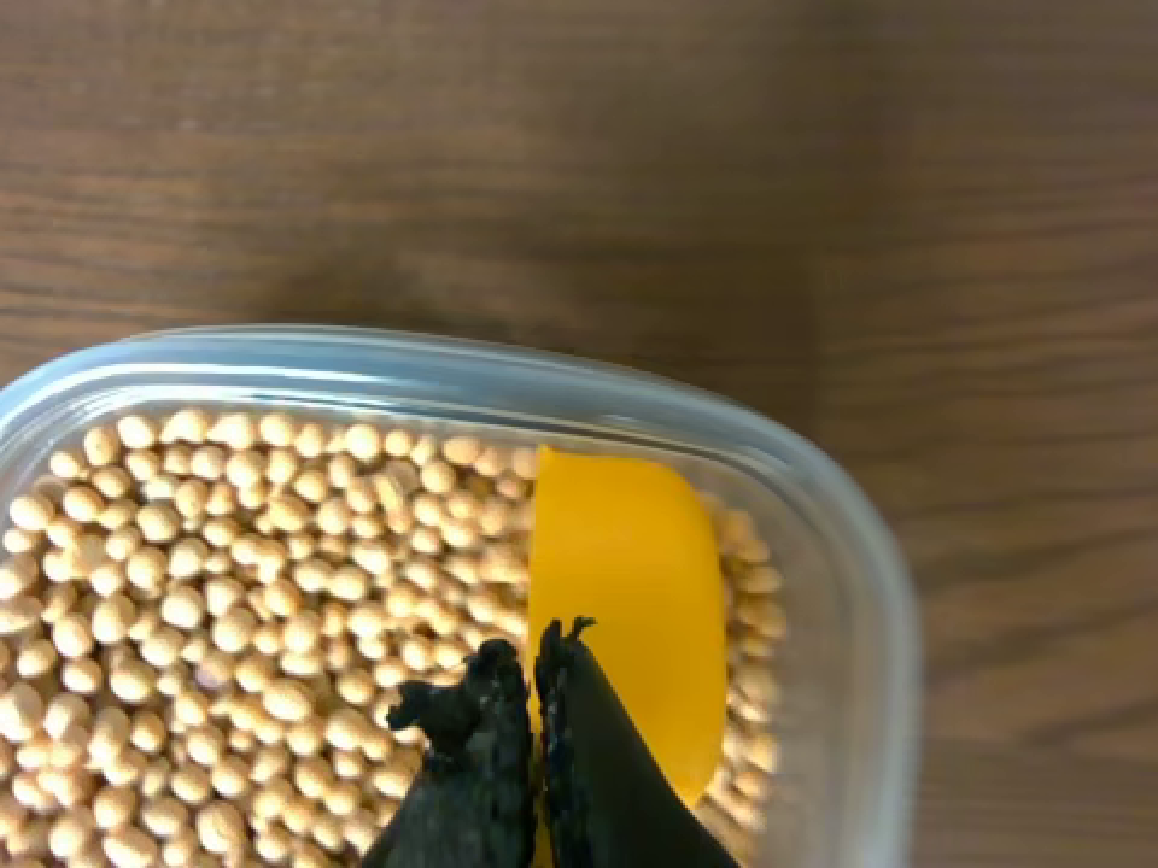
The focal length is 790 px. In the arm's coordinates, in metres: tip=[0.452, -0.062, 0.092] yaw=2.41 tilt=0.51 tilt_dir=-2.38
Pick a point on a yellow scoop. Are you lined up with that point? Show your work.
Yellow scoop: at (626, 555)
Going straight down, the gripper lands at: (498, 650)
Offset right in the picture ≈ 0.018 m
Offset up in the picture ≈ 0.017 m
Picture right, in the arm's axes = (cos(yaw), sin(yaw)) = (cos(2.41), sin(2.41)) = (-0.744, 0.668)
Picture up, in the arm's axes = (-sin(yaw), cos(yaw)) = (-0.668, -0.744)
Move = offset right · picture right + offset up · picture up = 0.018 · (-0.744, 0.668) + 0.017 · (-0.668, -0.744) = (-0.025, -0.001) m
Goal = tip + move = (0.452, -0.062) + (-0.025, -0.001) = (0.427, -0.063) m
Distance to move = √((-0.025)² + (-0.001)²) = 0.025 m
Lined up (within 0.02 m)? 0.025 ≥ 0.02, so no
